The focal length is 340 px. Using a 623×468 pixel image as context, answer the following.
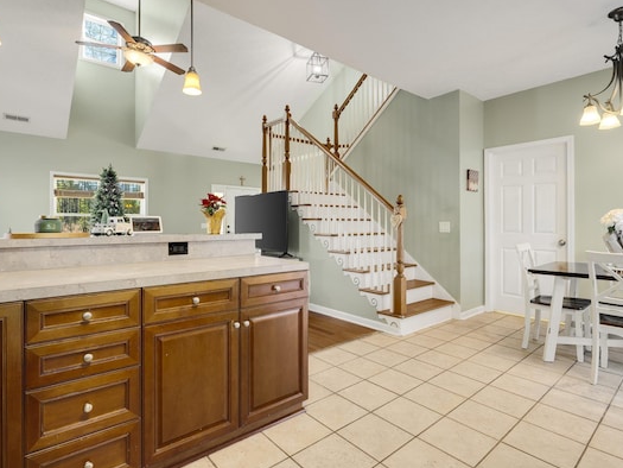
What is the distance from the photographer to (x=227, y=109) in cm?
666

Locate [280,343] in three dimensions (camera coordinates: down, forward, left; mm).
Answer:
(659, 2076, 187)

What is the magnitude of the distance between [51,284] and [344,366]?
7.51 ft

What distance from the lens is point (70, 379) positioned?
1.39 meters

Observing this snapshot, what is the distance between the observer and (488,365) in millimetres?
2972

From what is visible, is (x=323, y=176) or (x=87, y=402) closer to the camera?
(x=87, y=402)

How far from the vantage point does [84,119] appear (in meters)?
6.31

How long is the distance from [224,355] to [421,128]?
410 cm

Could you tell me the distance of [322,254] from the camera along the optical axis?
181 inches

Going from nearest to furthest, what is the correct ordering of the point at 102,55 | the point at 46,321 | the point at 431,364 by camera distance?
the point at 46,321
the point at 431,364
the point at 102,55

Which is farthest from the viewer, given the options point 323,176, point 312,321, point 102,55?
point 102,55

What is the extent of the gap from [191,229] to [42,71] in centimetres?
374

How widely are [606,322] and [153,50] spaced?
469 cm

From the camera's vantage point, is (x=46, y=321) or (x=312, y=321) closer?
(x=46, y=321)

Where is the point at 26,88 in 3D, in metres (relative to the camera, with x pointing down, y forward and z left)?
(-2.10, 4.90, 4.12)

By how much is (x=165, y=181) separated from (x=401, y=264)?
550cm

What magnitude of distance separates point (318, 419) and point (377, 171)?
4.04 meters

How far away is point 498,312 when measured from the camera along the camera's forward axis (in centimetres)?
462

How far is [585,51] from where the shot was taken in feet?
11.1

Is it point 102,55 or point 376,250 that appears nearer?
point 376,250

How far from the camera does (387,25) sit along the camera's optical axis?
291 cm

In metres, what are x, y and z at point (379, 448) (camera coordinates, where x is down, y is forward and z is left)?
(1.16, 1.89, -0.36)

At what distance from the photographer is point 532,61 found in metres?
3.57
